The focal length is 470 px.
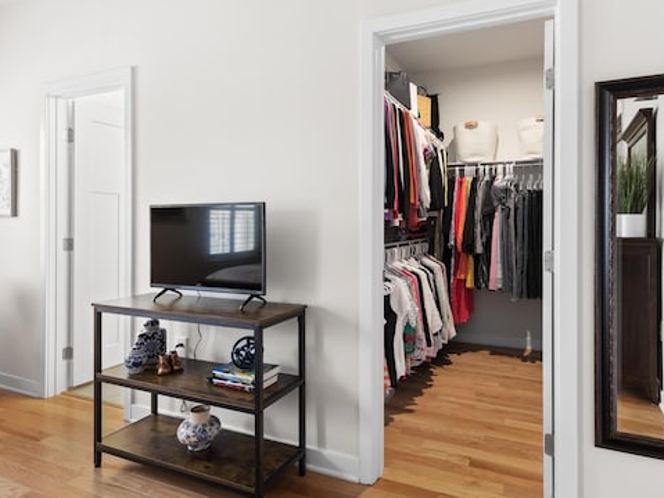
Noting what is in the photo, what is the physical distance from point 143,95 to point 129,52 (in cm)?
30

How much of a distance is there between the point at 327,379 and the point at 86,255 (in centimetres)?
229

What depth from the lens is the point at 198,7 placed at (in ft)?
8.53

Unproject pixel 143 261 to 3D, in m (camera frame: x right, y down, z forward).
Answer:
(-1.11, 0.07, 2.88)

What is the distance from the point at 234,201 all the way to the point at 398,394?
5.83ft

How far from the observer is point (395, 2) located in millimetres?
2070

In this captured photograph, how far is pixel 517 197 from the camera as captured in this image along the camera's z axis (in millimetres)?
3755

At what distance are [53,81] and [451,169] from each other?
317cm

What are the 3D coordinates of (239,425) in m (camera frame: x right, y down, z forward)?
(-0.49, 0.94, 2.59)

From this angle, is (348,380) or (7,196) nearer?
(348,380)

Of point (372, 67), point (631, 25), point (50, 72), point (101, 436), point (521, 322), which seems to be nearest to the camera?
point (631, 25)

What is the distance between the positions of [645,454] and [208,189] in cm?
229

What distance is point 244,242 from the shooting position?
222 centimetres

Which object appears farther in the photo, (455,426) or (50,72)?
(50,72)

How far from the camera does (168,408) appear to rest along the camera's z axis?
2807 mm

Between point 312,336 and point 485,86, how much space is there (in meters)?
3.25

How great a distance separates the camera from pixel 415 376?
144 inches

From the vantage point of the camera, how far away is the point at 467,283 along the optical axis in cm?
401

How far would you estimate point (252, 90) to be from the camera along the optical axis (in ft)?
8.03

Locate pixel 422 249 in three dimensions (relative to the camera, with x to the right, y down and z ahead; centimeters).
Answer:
(77, 0, 400)

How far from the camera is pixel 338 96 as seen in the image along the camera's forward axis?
2205 mm

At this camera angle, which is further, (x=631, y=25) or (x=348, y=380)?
(x=348, y=380)

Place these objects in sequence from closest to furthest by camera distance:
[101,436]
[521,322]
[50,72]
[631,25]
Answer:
[631,25] → [101,436] → [50,72] → [521,322]
